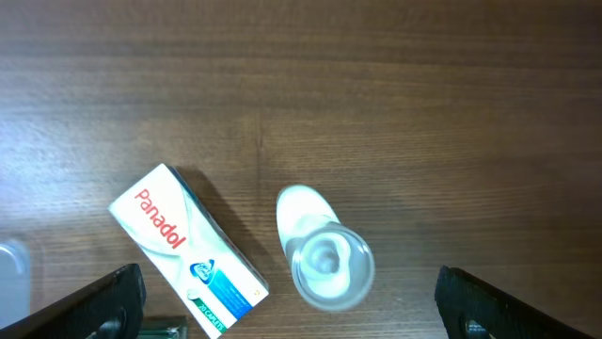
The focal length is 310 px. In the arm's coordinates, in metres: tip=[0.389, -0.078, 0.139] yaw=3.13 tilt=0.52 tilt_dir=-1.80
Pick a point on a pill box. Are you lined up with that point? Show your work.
Pill box: at (183, 250)
Spot straight below the gripper: (293, 271)
Gap right in the image ~ -0.064 m
Gap up in the image ~ -0.013 m (measured parallel to the ground, though from here the point appears above the landing spot)
Image right, in the arm's axes = (cos(yaw), sin(yaw)) = (cos(3.13), sin(3.13)) = (-1.000, 0.012)
Image up, in the arm's axes = (-sin(yaw), cos(yaw)) = (-0.012, -1.000)
Move = gap right * image right + gap up * image up = -0.064 * (-1.000, 0.012) + (-0.013) * (-0.012, -1.000) = (0.064, 0.012) m
New position = tip + move = (0.389, -0.078) + (0.064, 0.012) = (0.453, -0.066) m
Distance to move = sqrt(0.064**2 + 0.012**2) = 0.065 m
Lined up (within 0.02 m)? 0.065 >= 0.02, so no
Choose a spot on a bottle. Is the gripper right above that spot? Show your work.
Bottle: at (324, 259)
Spot straight below the gripper: (293, 271)
Gap right in the image ~ 0.010 m
Gap up in the image ~ 0.003 m
Image right, in the arm's axes = (cos(yaw), sin(yaw)) = (cos(3.13), sin(3.13)) = (-1.000, 0.012)
Image up, in the arm's axes = (-sin(yaw), cos(yaw)) = (-0.012, -1.000)
Move = gap right * image right + gap up * image up = 0.010 * (-1.000, 0.012) + 0.003 * (-0.012, -1.000) = (-0.010, -0.003) m
New position = tip + move = (0.389, -0.078) + (-0.010, -0.003) = (0.379, -0.081) m
Distance to move = sqrt((-0.010)**2 + (-0.003)**2) = 0.010 m
Lined up (within 0.02 m)? 0.010 < 0.02, so yes
